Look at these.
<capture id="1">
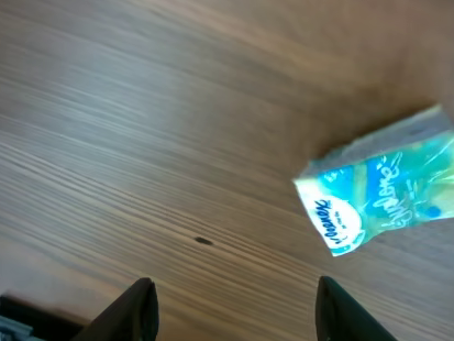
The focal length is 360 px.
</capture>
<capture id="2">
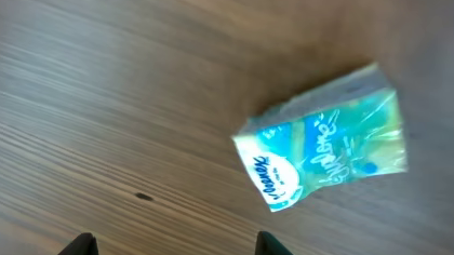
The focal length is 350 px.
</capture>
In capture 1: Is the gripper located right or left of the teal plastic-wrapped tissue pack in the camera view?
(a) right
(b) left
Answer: b
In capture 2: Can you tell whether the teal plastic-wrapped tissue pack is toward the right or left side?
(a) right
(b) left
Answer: a
